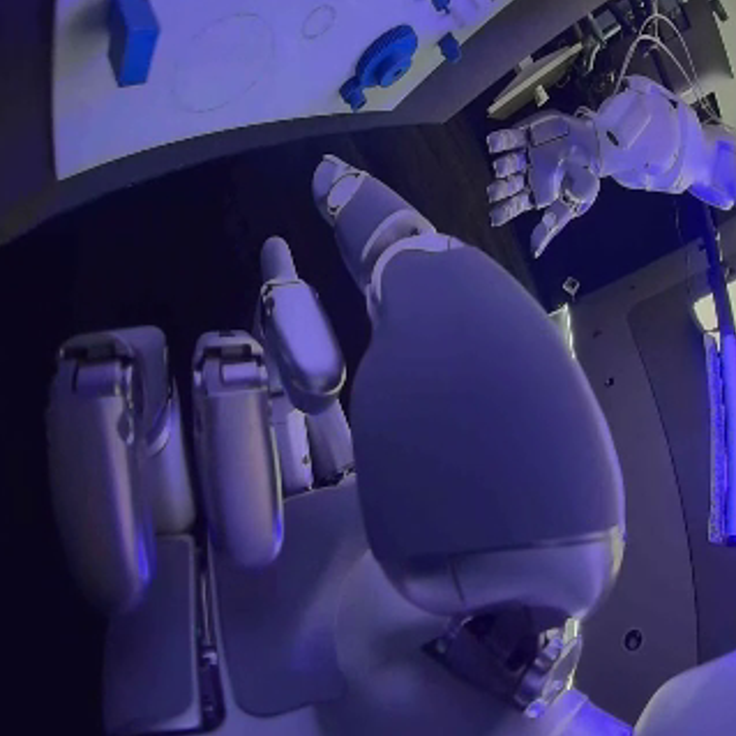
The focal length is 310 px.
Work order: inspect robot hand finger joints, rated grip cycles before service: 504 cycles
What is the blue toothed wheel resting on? It is resting on a pale tabletop with faint outlines drawn on it.
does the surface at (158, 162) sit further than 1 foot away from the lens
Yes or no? No
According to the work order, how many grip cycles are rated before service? The work order lists 504 cycles before service.
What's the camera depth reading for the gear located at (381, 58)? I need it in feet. 0.6
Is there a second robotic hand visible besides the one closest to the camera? Yes, another robotic hand can be seen at the upper right.
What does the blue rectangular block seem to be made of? It seems to be made of plastic.
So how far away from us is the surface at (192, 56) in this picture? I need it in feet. 0.3
